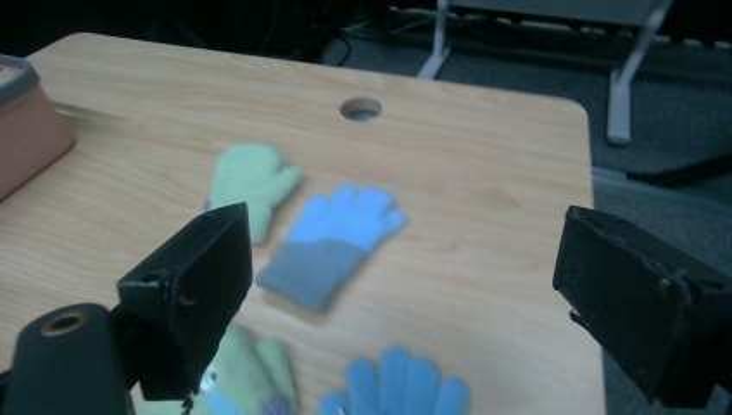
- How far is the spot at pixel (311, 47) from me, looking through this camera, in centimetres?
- The camera is 176.3 cm from the spot at pixel (311, 47).
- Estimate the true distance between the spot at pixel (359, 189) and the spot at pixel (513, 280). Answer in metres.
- About 0.155 m.
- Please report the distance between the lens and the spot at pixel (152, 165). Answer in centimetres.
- About 39.4 cm.
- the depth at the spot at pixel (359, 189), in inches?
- Around 14.0 in.
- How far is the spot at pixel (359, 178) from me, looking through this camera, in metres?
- The spot at pixel (359, 178) sits about 0.368 m away.
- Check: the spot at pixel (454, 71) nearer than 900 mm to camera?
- no
